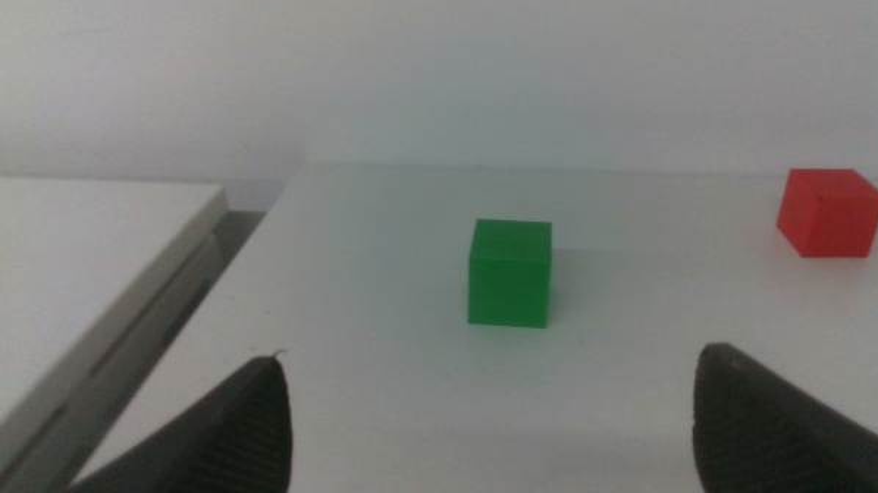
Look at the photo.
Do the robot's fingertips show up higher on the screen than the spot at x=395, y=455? Yes.
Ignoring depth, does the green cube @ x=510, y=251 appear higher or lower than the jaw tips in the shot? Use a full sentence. The green cube @ x=510, y=251 is higher in the shot.
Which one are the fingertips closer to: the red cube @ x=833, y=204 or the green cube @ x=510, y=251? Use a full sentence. From the fingertips, the nearer of the red cube @ x=833, y=204 and the green cube @ x=510, y=251 is the green cube.
